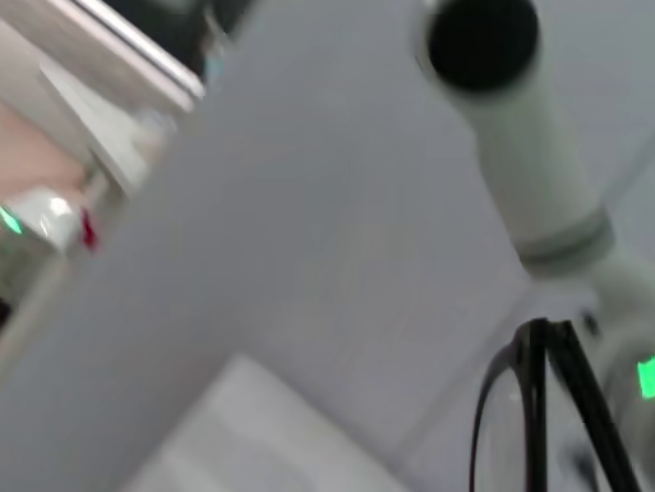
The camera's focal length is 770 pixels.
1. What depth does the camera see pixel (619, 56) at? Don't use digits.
fifty-nine centimetres
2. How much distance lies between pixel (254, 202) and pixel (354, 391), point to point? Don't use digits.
eighteen centimetres
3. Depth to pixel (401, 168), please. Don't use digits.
sixty-one centimetres
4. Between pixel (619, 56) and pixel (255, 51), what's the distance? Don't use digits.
twenty-eight centimetres
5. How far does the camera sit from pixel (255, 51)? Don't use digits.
sixty-one centimetres
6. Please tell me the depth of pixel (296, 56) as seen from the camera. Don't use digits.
sixty-one centimetres
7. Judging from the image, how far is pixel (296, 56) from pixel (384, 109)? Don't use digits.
eight centimetres
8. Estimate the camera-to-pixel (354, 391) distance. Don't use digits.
sixty-five centimetres
